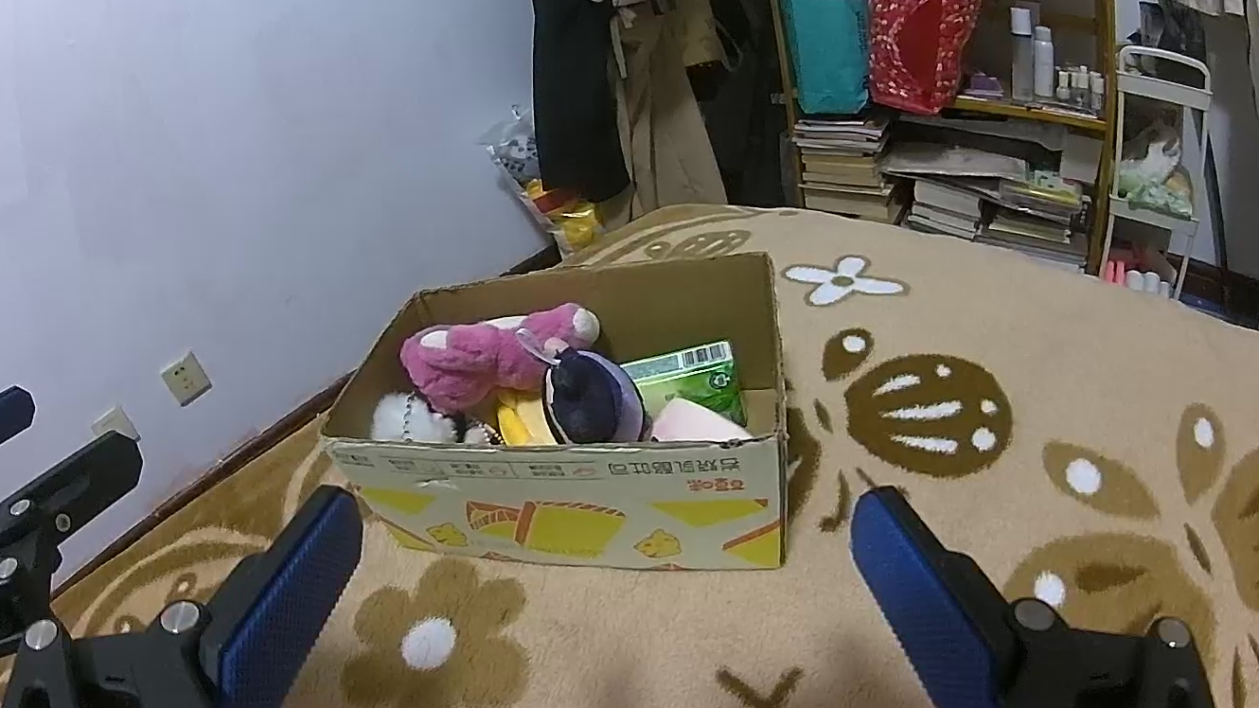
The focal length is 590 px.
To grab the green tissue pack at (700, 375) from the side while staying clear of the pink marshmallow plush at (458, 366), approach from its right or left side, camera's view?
right

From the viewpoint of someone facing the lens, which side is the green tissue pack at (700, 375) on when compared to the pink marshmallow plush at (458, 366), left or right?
left

